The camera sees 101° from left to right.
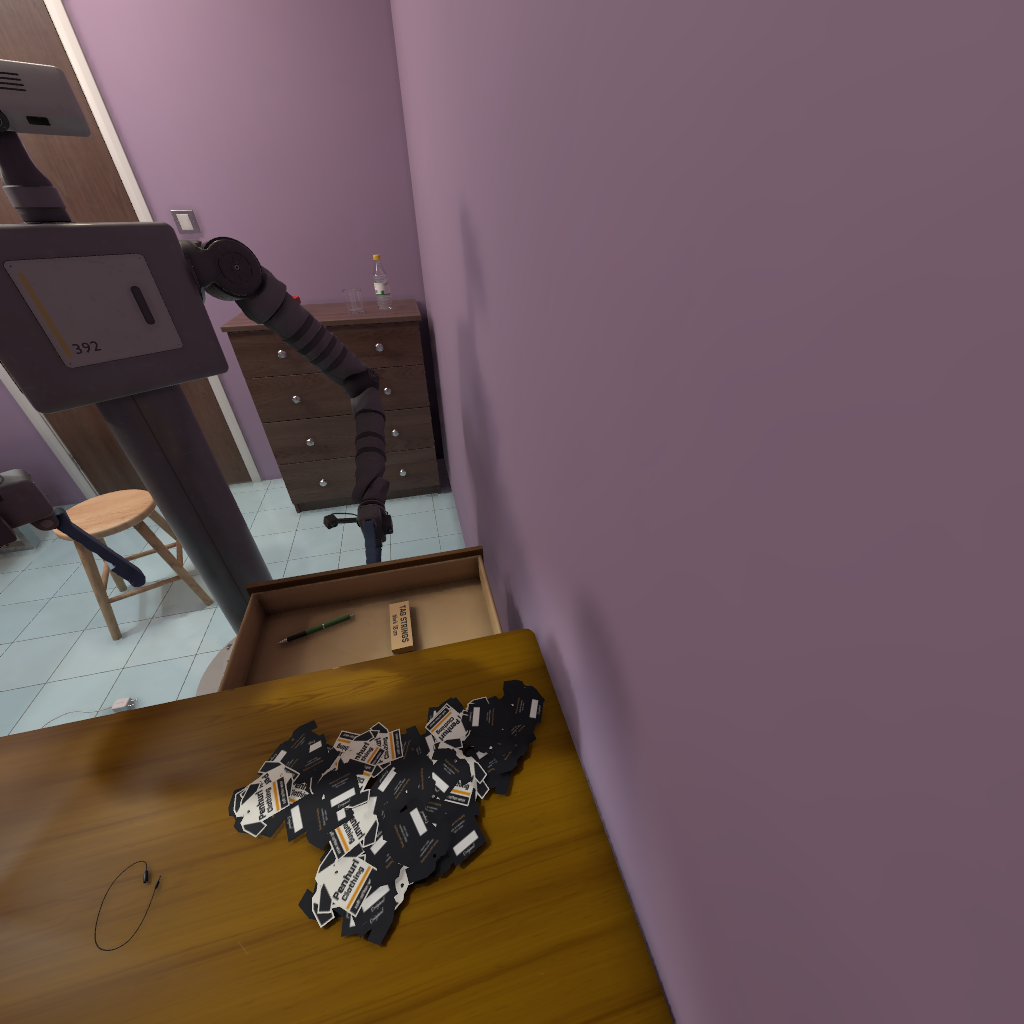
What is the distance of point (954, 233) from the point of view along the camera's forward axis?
0.105m

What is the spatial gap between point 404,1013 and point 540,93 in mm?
784

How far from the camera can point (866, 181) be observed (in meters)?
0.123

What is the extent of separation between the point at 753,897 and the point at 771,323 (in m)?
0.290

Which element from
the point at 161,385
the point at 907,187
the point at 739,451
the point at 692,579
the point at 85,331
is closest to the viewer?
the point at 907,187

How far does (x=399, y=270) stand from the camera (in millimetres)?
2104

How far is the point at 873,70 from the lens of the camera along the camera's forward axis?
0.117m

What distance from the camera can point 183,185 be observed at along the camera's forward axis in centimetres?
175.1

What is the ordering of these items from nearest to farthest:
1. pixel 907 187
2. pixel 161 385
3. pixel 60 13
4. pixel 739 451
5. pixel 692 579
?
pixel 907 187 < pixel 739 451 < pixel 692 579 < pixel 161 385 < pixel 60 13

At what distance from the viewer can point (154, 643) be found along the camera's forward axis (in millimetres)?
1580

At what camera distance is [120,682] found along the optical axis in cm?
144.8

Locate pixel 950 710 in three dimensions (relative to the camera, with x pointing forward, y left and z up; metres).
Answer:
(0.122, -0.128, -0.058)

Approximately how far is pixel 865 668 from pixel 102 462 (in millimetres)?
3190

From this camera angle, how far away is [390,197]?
193.4cm

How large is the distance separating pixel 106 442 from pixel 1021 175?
313.0cm

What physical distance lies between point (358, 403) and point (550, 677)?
863 mm

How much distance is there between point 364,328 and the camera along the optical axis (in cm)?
181.9

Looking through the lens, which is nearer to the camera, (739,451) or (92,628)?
(739,451)

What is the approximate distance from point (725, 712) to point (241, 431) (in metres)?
2.735

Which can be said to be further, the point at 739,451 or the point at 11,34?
the point at 11,34

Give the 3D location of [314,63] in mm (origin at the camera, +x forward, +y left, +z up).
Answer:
(1647, 778, 1768)

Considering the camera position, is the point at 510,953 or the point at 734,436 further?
the point at 510,953

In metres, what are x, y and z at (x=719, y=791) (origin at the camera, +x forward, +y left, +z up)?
(0.242, -0.120, -0.162)
